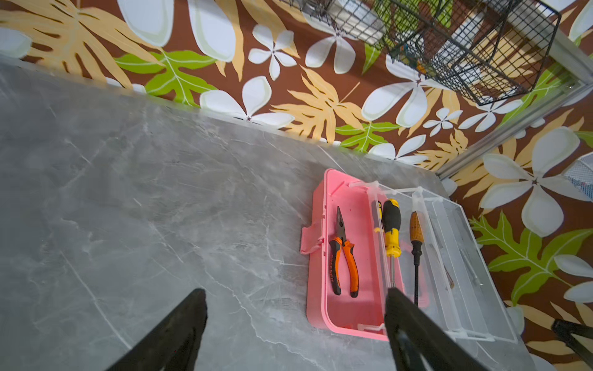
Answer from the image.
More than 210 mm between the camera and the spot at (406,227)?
Yes
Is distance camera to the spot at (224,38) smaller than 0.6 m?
Yes
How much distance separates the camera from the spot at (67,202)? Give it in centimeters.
Looks like 29 cm.
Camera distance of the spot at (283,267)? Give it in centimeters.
Depth: 36 cm.
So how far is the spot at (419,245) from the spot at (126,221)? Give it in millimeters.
Roughly 498 mm.
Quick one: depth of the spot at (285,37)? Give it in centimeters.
40 cm.
